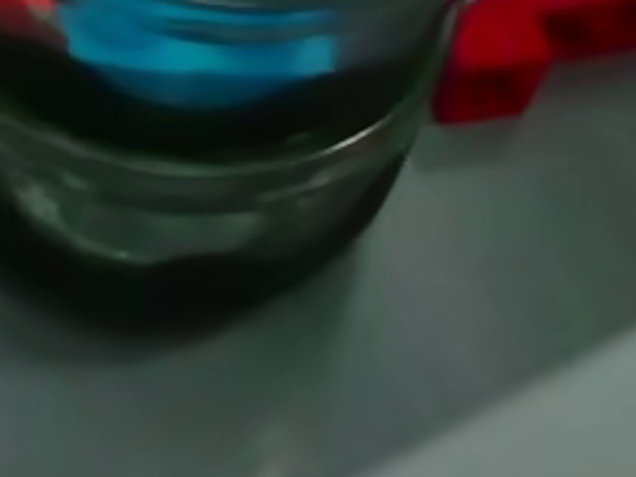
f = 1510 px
Q1. Which would the camera see as farther away: the surface at (488, 232) or the surface at (304, 195)?
A1. the surface at (488, 232)

Q2. Report the depth value at the surface at (130, 244). Give it in cm. No need to be exact.
A2. 20 centimetres

Q3. Find the distance between the surface at (468, 403) and the camera. Give it in cm. No need to be exact.
A3. 23 centimetres

Q4. Quick one: the surface at (341, 55) or the surface at (513, 252), which is farther out from the camera?
A4. the surface at (513, 252)

Q5. How far is the surface at (468, 403) from the surface at (488, 232)? Give it in cm. No need to be exact.
A5. 3 centimetres

Q6. Give me the range from the camera to the surface at (108, 286). Give it in cm. No need to be exact.
A6. 21 centimetres

Q7. How far is the surface at (130, 244) located from the surface at (513, 252)? Give it in cm. No need to be exact.
A7. 7 centimetres

